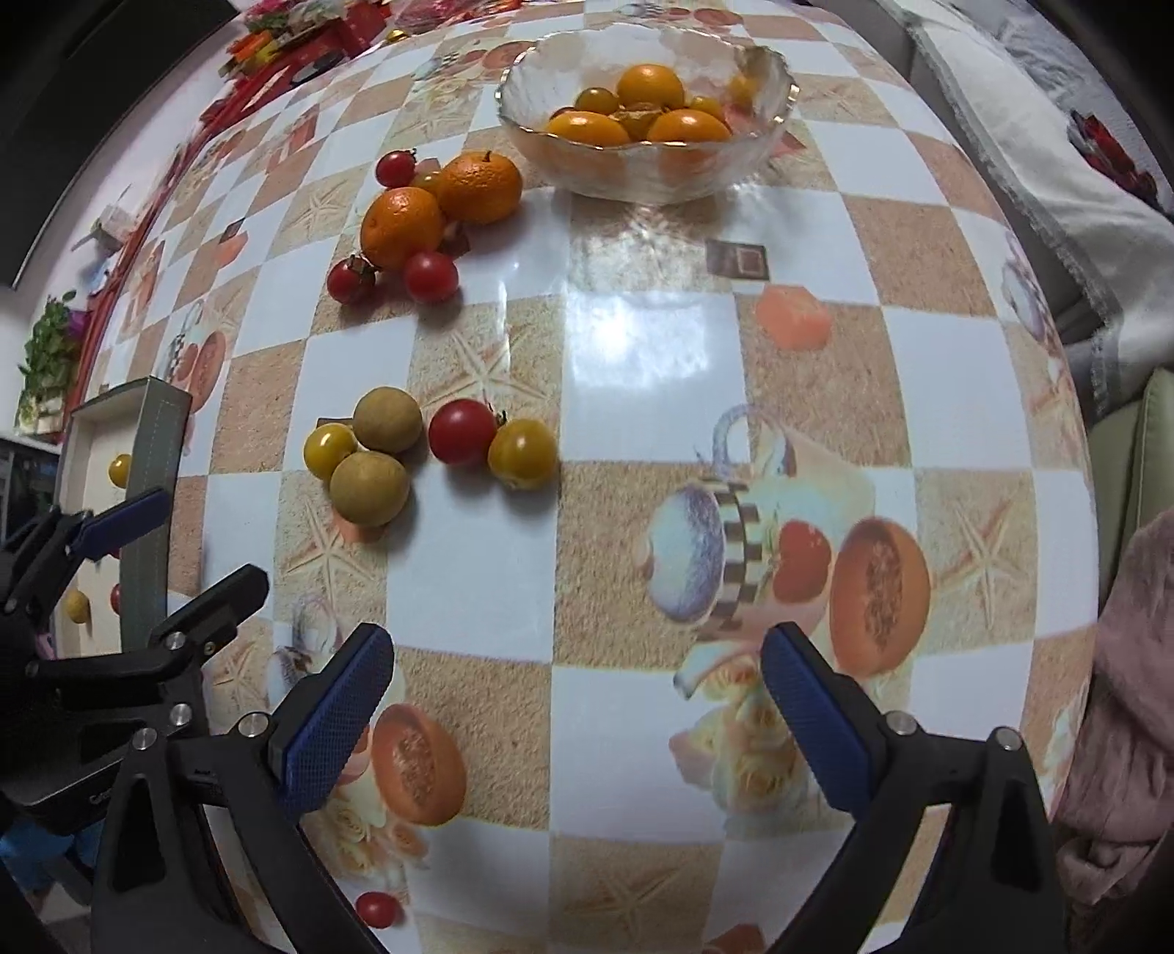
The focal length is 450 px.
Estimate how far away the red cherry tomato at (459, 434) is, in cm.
14.1
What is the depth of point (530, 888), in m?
0.12
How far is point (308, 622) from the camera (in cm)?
15.5
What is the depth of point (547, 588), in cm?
14.2
